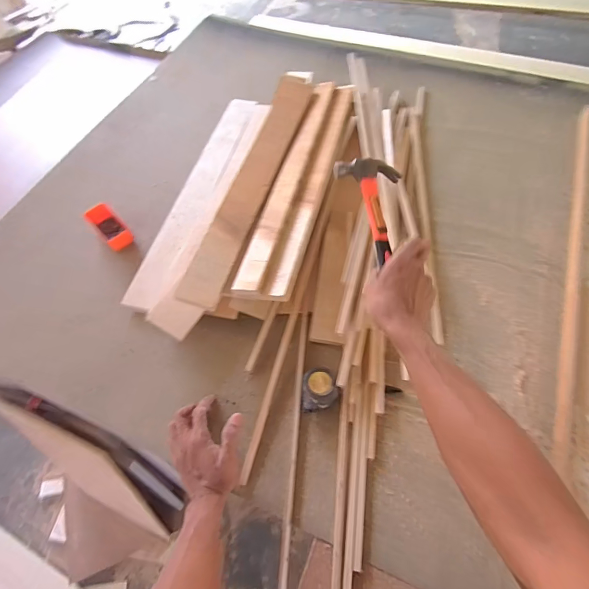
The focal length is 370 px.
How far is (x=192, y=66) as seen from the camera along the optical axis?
1.103 meters

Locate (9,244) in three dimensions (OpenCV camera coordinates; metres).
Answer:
(-0.626, -0.115, 0.850)

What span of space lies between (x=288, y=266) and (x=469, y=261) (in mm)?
366

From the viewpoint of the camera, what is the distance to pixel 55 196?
86.2cm

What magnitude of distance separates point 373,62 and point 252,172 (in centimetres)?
54.2

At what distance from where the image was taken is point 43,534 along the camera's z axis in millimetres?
1289

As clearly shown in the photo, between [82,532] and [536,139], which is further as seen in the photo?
[82,532]

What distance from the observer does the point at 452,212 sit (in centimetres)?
78.5

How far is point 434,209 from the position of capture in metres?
0.796

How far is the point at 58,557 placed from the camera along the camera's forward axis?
1.277m

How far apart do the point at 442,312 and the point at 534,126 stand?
0.577 metres

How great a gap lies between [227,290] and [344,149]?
41.4cm

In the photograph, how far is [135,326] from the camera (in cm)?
67.9

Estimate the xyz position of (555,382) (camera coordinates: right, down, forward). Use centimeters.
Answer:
(42.7, 14.2, 60.1)

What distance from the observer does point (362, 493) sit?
560 mm

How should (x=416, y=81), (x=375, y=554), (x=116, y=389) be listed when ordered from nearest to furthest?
(x=375, y=554) → (x=116, y=389) → (x=416, y=81)

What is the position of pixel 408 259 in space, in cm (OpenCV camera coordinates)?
(14.9, -4.7, 47.7)

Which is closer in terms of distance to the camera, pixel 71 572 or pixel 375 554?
pixel 375 554

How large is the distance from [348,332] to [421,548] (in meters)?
0.315

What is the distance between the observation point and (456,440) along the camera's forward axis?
1.176ft

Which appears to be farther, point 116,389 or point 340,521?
point 116,389

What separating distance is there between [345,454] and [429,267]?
370 mm

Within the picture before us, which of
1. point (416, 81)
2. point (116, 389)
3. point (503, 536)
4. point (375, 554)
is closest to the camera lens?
point (503, 536)
